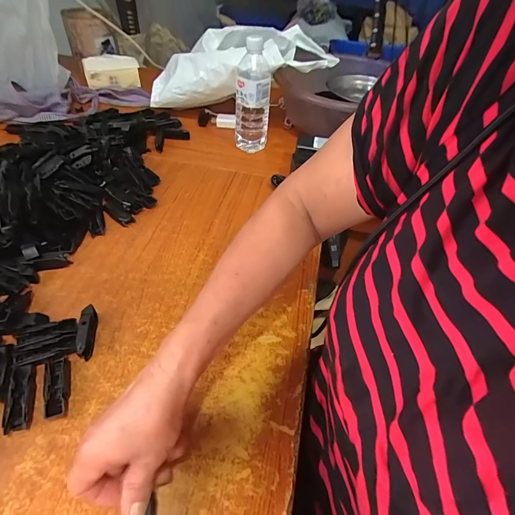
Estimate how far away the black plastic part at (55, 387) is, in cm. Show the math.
Edge pixels: (57, 358), (57, 417)
Physical size ≈ 6.3 cm
Size in pixels = 417 − 358 = 59 px
Focal length ≈ 330 px
Distance = focal length × physical size / size in pixels = 330 × 6.3 / 59 = 35.2 cm
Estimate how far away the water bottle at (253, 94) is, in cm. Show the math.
Edge pixels: (255, 35), (250, 153)
Physical size ≈ 24.4 cm
Size in pixels = √((255 − 250)² + (153 − 35)²) = 118 px
Distance = focal length × physical size / size in pixels = 330 × 24.4 / 118 = 68.2 cm
